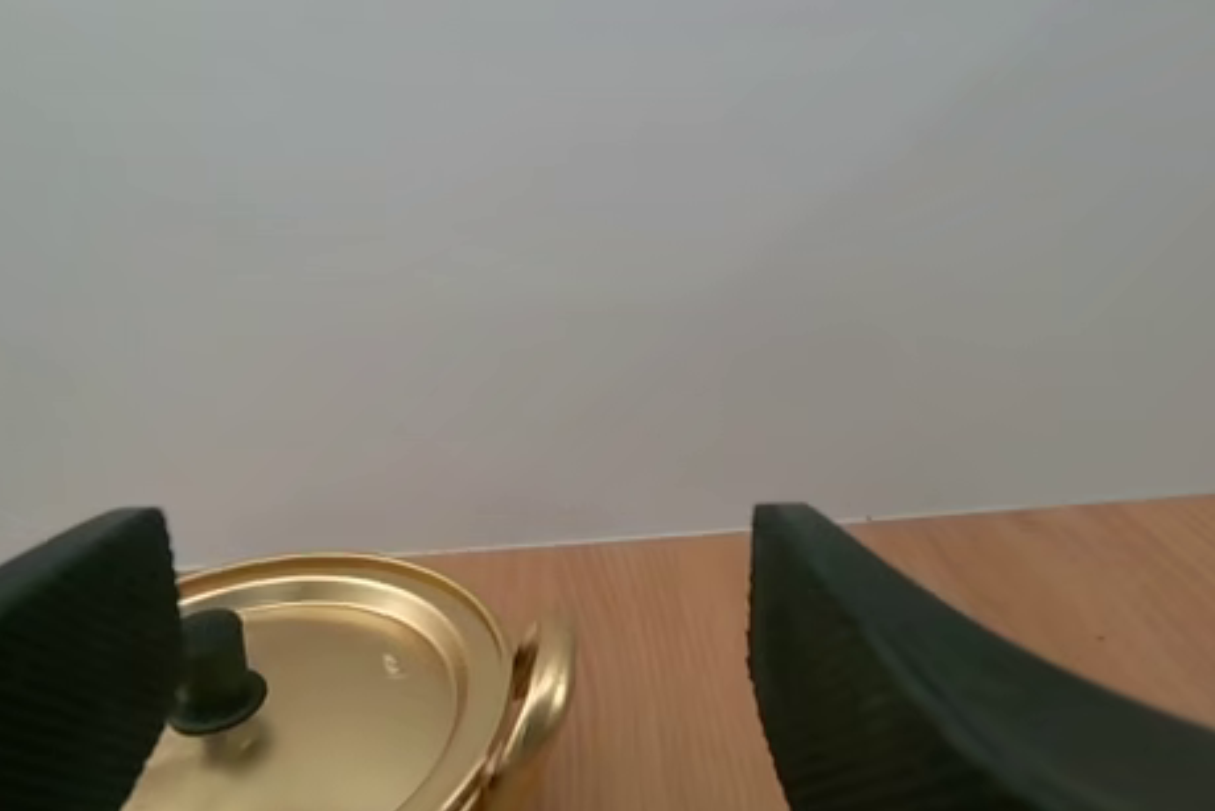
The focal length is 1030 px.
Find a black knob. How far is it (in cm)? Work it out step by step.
Location: (223, 690)
Edge pixels: (217, 611), (217, 730)
Size in pixels = 730 - 611 = 119 px
Real size ~ 3.2 cm
Depth = focal length * real size / size in pixels = 1030 * 3.2 / 119 = 27.7 cm
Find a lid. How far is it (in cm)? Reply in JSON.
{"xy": [305, 767], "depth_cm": 26.8}
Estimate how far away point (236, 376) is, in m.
0.48
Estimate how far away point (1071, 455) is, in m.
0.50
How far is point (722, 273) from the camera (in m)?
0.47
